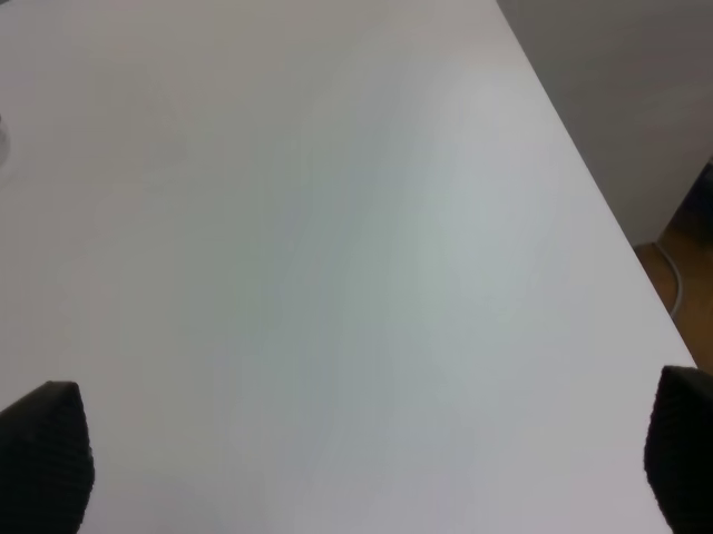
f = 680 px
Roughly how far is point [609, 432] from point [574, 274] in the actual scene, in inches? It comes to 4.2 in.
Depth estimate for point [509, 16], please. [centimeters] 76.6 cm from the camera.
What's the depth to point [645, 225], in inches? About 49.5 in from the camera.
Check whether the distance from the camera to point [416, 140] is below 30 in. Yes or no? yes
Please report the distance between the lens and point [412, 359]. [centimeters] I'd say 38.3 cm.
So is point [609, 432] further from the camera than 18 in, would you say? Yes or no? no
